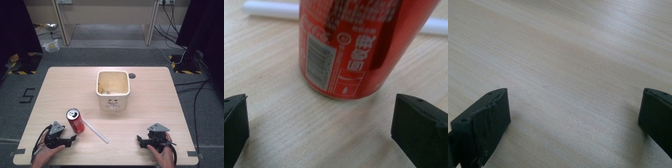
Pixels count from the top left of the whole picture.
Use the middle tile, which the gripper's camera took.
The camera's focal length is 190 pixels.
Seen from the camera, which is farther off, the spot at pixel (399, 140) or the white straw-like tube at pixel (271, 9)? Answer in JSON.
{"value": "white straw-like tube at pixel (271, 9)"}

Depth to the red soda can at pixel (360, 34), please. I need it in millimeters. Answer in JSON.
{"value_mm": 77}

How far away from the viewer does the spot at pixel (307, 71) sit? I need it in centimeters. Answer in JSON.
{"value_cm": 11.1}

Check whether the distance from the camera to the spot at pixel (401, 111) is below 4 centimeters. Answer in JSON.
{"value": false}

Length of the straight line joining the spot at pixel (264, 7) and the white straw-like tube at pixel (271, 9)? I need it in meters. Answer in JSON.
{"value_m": 0.006}

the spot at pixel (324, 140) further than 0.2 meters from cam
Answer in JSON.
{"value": false}

